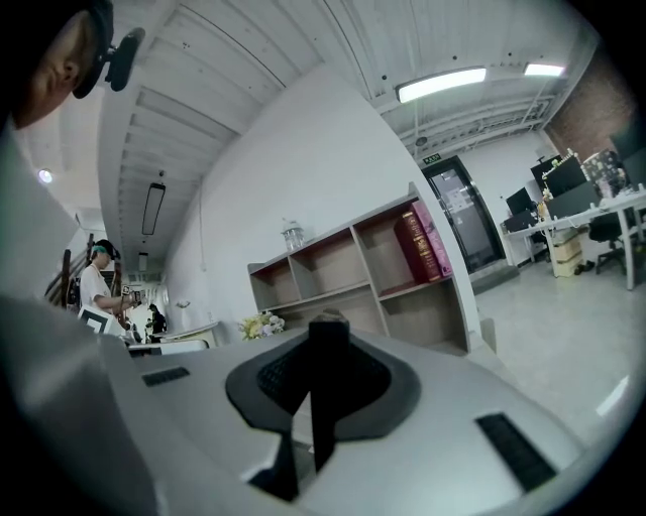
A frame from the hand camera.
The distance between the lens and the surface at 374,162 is 24.8 in.
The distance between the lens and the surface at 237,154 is 47.5 in.
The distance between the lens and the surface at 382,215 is 20.7 in.
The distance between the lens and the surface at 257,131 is 42.6 in.
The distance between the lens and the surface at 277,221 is 35.0 in.
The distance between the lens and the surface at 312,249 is 27.5 in.
